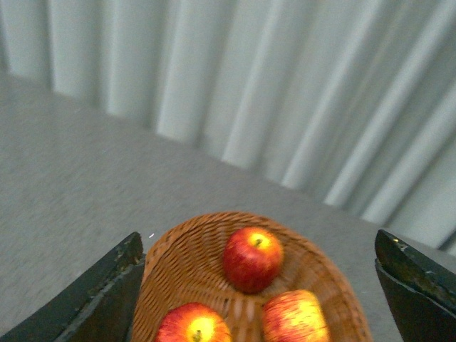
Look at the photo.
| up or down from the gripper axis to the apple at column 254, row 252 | Down. |
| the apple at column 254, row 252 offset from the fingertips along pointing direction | 15.2cm. |
